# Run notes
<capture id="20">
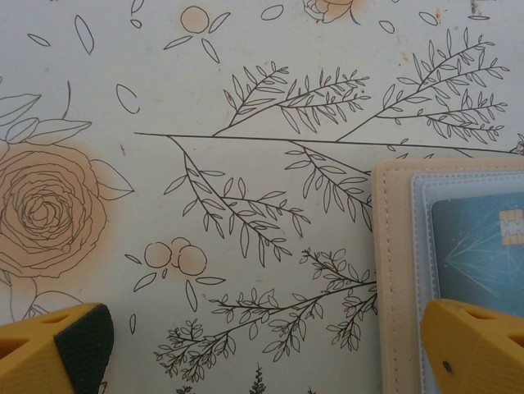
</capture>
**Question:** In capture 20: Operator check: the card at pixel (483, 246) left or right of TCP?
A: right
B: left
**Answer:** A

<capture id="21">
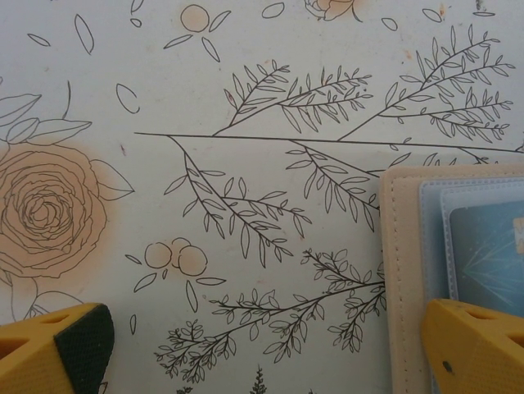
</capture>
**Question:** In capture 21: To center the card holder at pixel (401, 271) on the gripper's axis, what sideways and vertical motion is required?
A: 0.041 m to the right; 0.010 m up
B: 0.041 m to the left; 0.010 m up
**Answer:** A

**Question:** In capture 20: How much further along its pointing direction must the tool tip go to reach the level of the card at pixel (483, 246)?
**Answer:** 0.016 m

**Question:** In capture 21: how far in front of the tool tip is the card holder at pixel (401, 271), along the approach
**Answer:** 0.009 m

